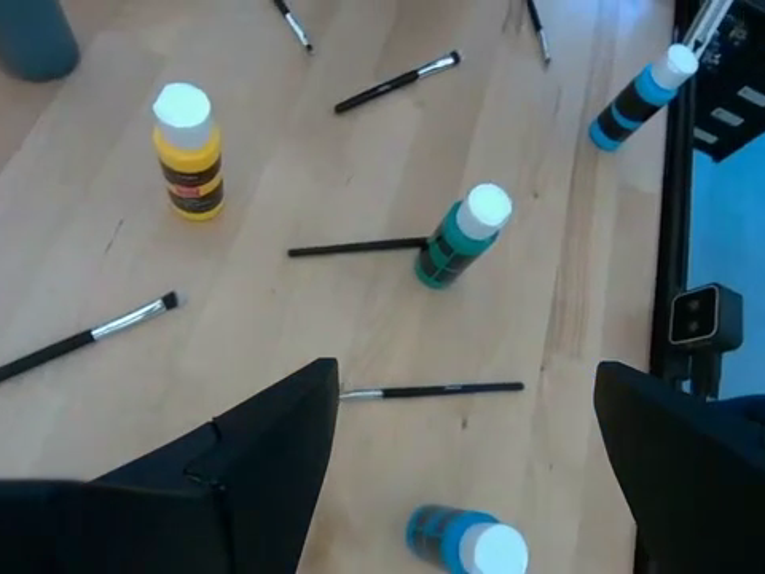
width of the yellow white-capped pot @ (x=187, y=153)? I need it in metres. No need to be exact. Tell me briefly. I'd put it at 0.03 m.
What's the depth of the yellow white-capped pot @ (x=187, y=153) in this frame? I need it in metres. No need to be exact. Tell me briefly. Looks like 0.27 m.
Check which of the teal white-capped paint pot @ (x=459, y=239) and the blue pot @ (x=464, y=544) is farther from the camera. Tell me briefly. My answer is the teal white-capped paint pot.
